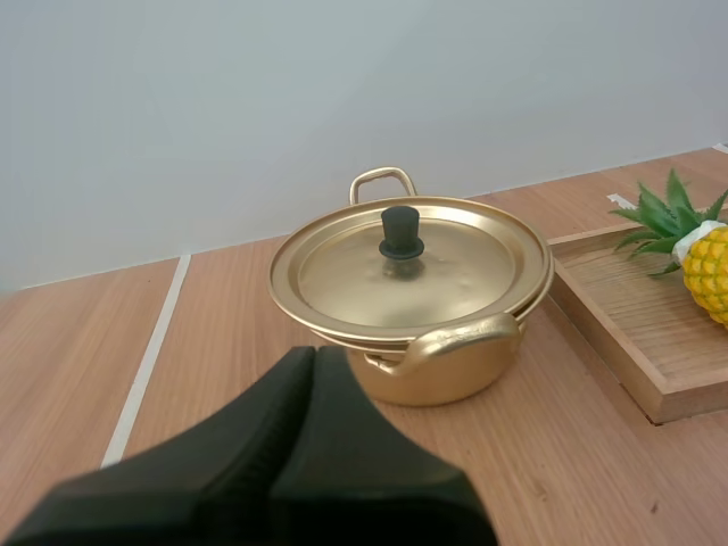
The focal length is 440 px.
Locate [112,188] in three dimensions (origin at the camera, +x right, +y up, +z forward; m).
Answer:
(-0.253, 0.082, 0.428)

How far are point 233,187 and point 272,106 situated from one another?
90 millimetres

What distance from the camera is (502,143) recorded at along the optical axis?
46.4 cm

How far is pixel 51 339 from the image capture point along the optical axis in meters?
0.387

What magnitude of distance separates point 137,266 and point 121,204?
7.2 centimetres

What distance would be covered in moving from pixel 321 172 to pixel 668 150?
394mm

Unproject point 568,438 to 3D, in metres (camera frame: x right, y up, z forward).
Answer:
(0.107, -0.091, 0.240)

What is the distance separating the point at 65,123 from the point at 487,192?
417 mm

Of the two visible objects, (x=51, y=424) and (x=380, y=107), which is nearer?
(x=51, y=424)

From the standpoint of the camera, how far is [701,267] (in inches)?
10.49

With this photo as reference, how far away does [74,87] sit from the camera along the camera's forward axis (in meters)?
0.375

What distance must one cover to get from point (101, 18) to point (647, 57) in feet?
1.640

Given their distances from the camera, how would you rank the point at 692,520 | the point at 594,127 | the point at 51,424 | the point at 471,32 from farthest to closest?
the point at 594,127 > the point at 471,32 > the point at 51,424 > the point at 692,520

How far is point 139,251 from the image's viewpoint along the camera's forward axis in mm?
469

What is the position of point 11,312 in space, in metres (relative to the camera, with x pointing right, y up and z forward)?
(-0.358, -0.040, 0.436)

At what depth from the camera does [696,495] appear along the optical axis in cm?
20.6

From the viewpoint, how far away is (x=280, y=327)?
1.167ft

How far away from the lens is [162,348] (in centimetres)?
35.5

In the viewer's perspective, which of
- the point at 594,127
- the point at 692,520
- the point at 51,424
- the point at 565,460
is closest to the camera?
the point at 692,520

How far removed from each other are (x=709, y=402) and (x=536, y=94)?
0.322 meters

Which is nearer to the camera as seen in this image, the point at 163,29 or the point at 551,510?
the point at 551,510

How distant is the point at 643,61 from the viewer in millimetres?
438

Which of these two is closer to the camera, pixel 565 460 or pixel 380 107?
pixel 565 460
